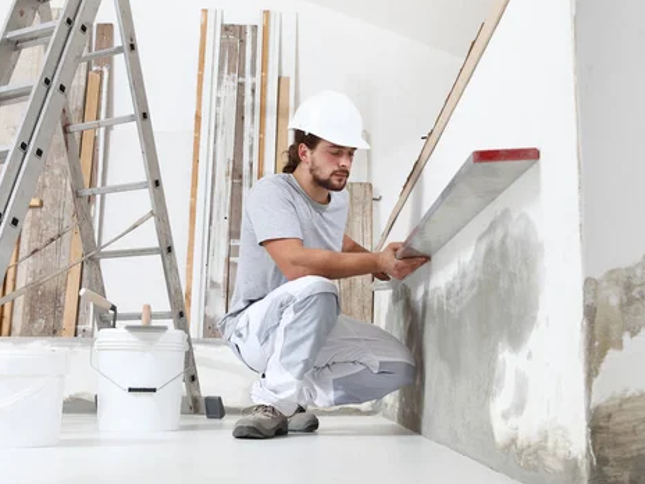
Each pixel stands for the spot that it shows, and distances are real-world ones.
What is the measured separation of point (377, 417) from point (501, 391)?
205cm

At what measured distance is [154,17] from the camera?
18.3 ft

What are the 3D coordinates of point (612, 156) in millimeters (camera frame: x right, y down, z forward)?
(422, -125, 1021)

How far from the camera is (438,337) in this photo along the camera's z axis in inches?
84.4

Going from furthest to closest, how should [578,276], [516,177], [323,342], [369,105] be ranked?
[369,105] > [323,342] > [516,177] > [578,276]

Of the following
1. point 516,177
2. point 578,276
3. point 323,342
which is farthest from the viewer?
point 323,342

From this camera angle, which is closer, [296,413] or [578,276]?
[578,276]

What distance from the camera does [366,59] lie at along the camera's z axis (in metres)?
5.50

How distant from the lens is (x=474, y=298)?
5.50 ft

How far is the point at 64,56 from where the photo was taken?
2.56 meters

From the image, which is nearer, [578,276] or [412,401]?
[578,276]

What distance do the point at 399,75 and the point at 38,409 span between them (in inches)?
166

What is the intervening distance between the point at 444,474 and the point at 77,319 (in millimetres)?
4017

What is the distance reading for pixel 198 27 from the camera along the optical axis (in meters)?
5.56

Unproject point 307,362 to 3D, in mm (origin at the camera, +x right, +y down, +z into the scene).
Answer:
(-46, 380, 2239)

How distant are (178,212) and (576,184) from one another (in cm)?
442

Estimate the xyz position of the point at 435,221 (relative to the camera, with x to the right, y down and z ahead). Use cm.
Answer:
(29, -5, 182)

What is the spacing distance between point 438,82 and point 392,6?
673mm

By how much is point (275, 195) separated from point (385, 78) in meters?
3.30

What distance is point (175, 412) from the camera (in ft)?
8.10

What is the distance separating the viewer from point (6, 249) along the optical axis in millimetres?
2233

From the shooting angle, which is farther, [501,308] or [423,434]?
[423,434]

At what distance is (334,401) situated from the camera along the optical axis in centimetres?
249
